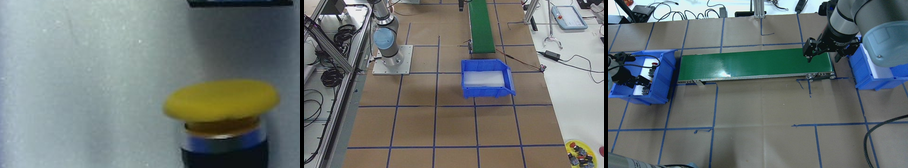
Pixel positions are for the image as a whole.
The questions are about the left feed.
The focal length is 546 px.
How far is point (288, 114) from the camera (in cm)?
20.8
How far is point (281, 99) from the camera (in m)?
0.207
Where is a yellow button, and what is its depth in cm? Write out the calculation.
Position in the image: (224, 104)
Edge pixels: (163, 106), (279, 96)
Size in pixels = √((279 − 163)² + (106 − 96)²) = 116 px
Actual size ≈ 4.2 cm
Depth = focal length × actual size / size in pixels = 546 × 4.2 / 116 = 19.8 cm
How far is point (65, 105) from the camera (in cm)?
20.6
